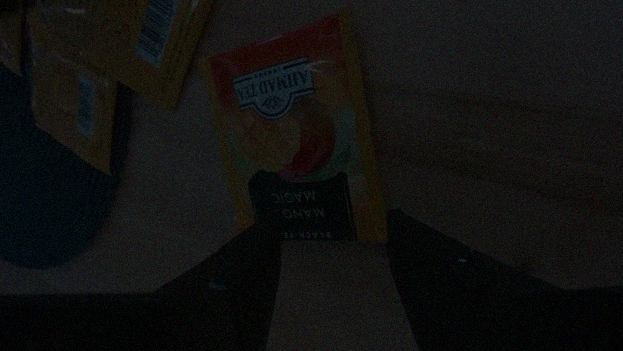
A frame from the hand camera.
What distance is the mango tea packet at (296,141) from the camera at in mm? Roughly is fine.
About 114 mm

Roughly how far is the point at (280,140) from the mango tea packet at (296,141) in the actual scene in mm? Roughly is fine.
About 6 mm

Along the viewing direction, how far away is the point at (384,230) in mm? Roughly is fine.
About 107 mm

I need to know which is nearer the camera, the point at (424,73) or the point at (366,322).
The point at (424,73)

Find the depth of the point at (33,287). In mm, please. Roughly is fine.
About 261 mm

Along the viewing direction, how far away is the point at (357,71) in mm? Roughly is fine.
About 99 mm

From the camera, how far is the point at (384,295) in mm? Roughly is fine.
About 117 mm

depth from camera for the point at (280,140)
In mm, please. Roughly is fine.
About 116 mm

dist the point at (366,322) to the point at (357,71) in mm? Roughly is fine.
About 94 mm

